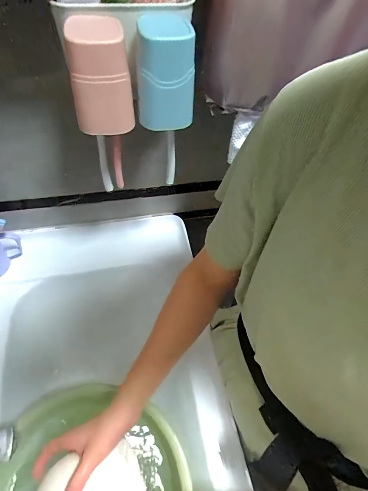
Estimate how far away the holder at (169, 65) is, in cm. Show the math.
Endpoints: (165, 13), (163, 131)
Physical size ≈ 13.5 cm
Size in the image = sqrt((165 - 163)^2 + (131 - 13)^2) = 118 px
Focal length ≈ 290 px
Distance from the camera = focal length * physical size / size in the image = 290 * 13.5 / 118 = 33.2 cm
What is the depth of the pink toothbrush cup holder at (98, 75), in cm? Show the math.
Endpoints: (90, 14), (108, 136)
Physical size ≈ 13.4 cm
Size in the image = sqrt((108 - 90)^2 + (136 - 14)^2) = 123 px
Distance from the camera = focal length * physical size / size in the image = 290 * 13.4 / 123 = 31.6 cm
